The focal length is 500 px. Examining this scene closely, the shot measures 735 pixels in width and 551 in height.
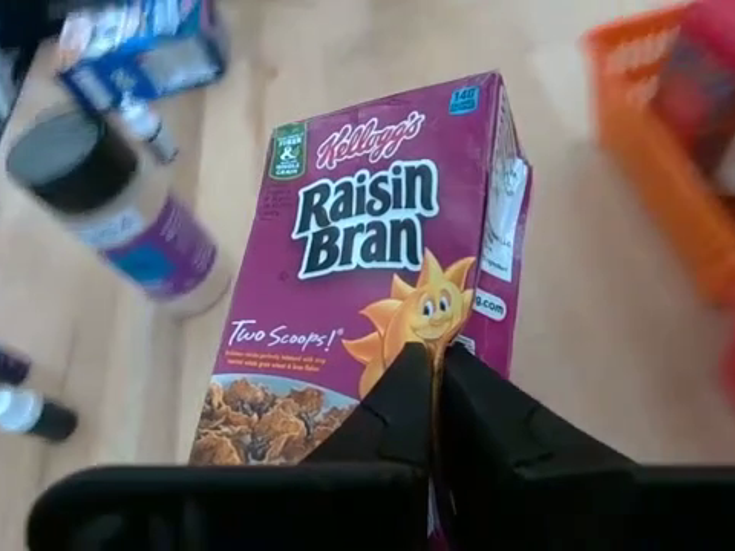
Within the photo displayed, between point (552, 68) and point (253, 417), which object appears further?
point (552, 68)

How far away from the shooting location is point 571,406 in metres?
0.209

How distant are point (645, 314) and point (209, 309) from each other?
0.732ft

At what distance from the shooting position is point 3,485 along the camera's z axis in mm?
249

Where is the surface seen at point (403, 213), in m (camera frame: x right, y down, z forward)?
(0.008, -0.015, 0.117)

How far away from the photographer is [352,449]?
0.062m

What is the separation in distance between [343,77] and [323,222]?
0.268 metres

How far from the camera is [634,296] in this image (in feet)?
0.748

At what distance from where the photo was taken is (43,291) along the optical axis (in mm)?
314

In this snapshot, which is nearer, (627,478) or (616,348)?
(627,478)

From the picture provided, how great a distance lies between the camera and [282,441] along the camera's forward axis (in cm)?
10.8

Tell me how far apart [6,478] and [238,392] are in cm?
21.4

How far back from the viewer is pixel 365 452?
0.061 m

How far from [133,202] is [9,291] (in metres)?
0.176

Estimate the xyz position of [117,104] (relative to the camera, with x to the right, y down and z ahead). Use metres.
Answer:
(-0.201, -0.137, 0.399)

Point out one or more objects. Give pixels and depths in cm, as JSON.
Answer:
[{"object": "purple Raisin Bran box", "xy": [371, 262], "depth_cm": 11.6}]

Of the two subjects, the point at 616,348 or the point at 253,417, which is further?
the point at 616,348

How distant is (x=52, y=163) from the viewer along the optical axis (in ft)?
0.628
